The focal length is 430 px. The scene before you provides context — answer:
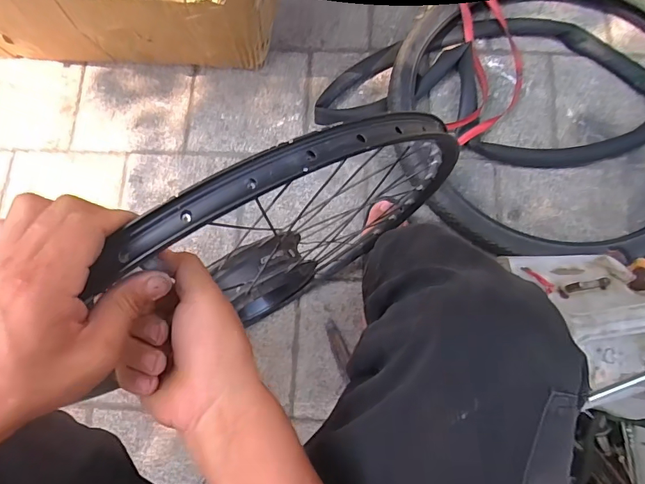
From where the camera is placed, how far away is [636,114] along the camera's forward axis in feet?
2.83

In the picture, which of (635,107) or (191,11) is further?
(635,107)

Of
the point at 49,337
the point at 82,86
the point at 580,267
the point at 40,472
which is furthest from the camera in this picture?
the point at 82,86

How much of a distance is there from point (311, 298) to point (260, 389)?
511mm

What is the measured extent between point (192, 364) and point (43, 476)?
6.55 inches

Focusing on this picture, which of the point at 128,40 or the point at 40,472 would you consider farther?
the point at 128,40

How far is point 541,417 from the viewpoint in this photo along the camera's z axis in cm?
29.4

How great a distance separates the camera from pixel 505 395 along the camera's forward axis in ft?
0.97

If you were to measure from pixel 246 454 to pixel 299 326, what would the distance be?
517 millimetres

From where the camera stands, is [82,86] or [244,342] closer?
[244,342]

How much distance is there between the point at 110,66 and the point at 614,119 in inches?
40.70

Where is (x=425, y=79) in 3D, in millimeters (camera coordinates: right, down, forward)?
(205, -327, 880)

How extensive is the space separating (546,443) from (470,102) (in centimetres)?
70.0

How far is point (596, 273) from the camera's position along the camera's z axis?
557mm

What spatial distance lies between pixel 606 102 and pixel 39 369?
3.347ft

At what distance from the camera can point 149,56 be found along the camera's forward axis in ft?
2.85

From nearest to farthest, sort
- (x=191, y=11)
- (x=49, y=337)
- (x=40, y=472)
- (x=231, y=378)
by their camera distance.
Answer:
(x=49, y=337)
(x=231, y=378)
(x=40, y=472)
(x=191, y=11)

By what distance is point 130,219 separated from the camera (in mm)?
271

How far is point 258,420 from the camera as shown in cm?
29.9

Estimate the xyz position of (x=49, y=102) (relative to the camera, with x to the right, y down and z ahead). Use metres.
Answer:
(-0.591, -0.300, 0.899)

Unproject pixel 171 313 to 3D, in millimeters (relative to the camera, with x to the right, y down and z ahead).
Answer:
(-113, 53, 318)

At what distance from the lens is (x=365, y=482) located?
0.32 m

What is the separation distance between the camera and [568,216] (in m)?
0.83
